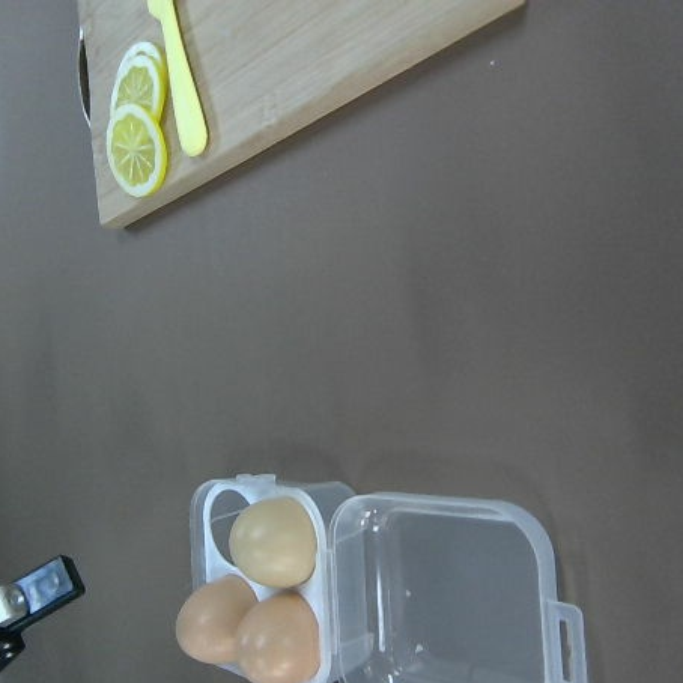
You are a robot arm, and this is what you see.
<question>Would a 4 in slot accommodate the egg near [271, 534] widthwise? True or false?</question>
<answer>True</answer>
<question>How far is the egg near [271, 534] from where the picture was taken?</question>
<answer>32.3 cm</answer>
